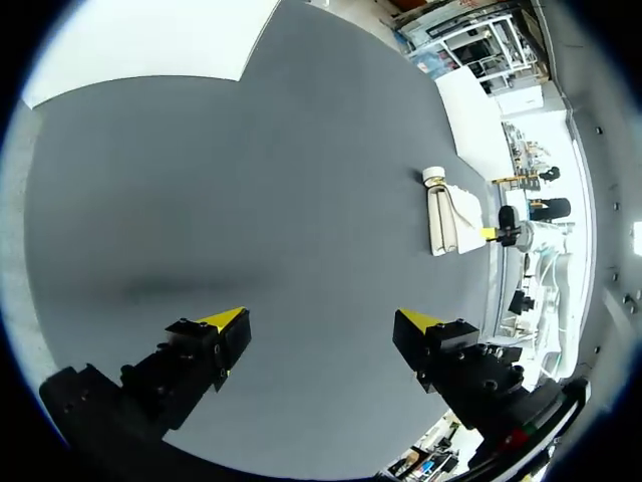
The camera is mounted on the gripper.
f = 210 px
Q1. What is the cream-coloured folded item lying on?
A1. Table

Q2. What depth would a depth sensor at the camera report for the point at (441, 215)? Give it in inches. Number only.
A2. 14.1

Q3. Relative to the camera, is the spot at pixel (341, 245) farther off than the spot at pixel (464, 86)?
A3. no

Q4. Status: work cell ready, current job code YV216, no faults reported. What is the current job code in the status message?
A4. The current job code is YV216.

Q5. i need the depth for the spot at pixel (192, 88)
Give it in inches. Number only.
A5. 6.4

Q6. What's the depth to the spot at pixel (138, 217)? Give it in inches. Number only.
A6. 5.7

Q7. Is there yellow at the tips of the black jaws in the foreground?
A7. Yes, both have yellow

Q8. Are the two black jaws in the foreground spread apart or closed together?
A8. Spread apart

